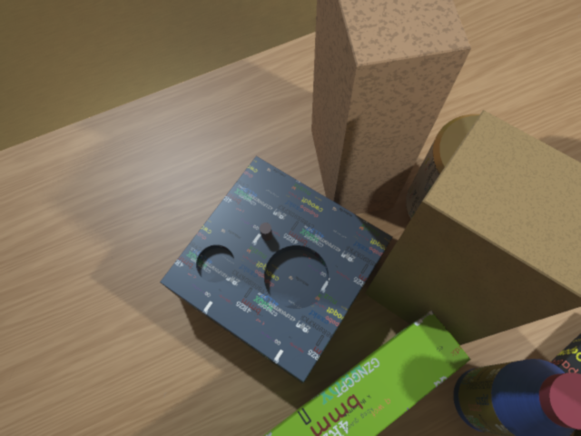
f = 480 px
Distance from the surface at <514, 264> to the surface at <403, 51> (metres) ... 0.12 m
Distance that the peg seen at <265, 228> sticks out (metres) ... 0.02 m
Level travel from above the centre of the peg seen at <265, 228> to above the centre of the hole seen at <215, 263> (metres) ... 0.05 m
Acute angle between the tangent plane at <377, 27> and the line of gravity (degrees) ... 90°
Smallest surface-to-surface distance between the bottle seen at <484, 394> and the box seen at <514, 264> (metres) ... 0.02 m
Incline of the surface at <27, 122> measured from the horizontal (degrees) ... 0°
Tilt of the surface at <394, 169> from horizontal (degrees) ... 90°
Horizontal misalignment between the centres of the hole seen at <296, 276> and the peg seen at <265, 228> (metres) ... 0.04 m
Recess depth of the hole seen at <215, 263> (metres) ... 0.01 m
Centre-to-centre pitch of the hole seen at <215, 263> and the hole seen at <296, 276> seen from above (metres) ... 0.07 m
